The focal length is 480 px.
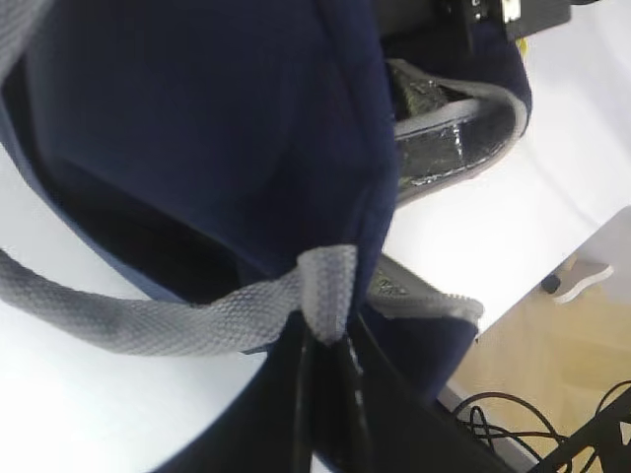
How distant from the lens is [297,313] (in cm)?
11.5

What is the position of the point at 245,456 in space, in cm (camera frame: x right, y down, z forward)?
(-0.9, 3.0, 6.3)

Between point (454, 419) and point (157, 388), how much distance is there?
1.996 ft

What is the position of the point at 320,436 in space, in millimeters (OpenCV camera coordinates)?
(1, 41, 93)

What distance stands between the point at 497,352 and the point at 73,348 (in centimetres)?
137.2

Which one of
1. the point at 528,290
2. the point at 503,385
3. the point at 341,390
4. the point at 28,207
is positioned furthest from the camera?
the point at 503,385

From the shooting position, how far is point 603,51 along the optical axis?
43.1 centimetres

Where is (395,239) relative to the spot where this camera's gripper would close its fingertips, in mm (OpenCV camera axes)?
(54, -18, 217)

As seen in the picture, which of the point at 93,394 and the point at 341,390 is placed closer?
the point at 341,390

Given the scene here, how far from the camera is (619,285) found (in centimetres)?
149.6

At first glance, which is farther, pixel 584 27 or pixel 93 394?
pixel 584 27

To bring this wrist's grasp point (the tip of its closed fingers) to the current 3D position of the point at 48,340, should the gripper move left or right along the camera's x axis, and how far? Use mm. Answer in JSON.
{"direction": "left", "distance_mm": 137}

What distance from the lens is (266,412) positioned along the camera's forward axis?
0.247 ft

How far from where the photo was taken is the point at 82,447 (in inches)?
9.96

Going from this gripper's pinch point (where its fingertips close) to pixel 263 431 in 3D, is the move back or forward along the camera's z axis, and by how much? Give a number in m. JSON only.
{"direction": "back", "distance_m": 0.051}

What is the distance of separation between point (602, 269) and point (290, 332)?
158.7cm

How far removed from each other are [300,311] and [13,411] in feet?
0.668

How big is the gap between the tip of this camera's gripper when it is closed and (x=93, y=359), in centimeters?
18.4

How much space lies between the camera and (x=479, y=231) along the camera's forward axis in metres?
0.368

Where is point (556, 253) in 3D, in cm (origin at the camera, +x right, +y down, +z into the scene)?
(19.7, 2.7, 39.9)

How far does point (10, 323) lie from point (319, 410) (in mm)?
210

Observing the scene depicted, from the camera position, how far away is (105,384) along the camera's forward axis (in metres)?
0.258

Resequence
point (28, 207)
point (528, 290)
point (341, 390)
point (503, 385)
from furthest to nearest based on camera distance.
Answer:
point (503, 385) > point (528, 290) > point (28, 207) > point (341, 390)

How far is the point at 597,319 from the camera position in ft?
5.188

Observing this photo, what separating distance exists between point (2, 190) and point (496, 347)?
4.635 feet

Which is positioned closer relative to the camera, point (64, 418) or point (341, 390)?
point (341, 390)

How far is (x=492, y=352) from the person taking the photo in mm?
1410
